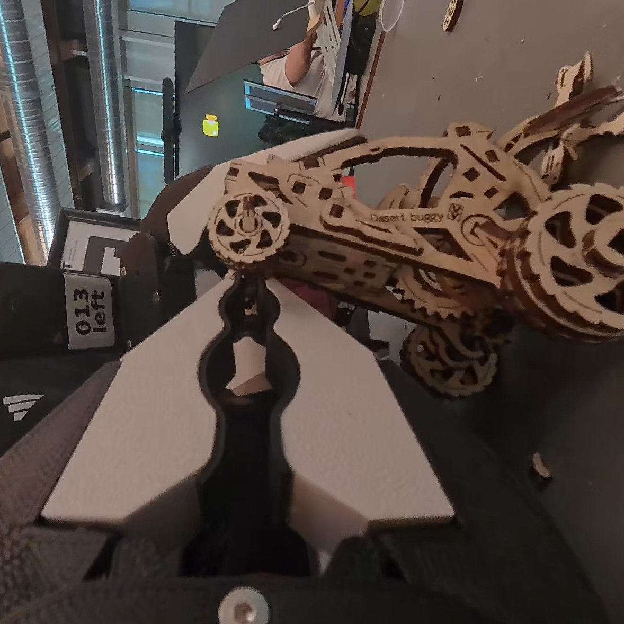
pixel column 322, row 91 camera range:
201.7 cm.
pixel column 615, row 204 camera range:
10.5 cm.
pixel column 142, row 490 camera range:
6.3 cm.
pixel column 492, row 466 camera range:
7.7 cm.
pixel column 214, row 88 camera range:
348.1 cm.
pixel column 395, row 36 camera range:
51.4 cm.
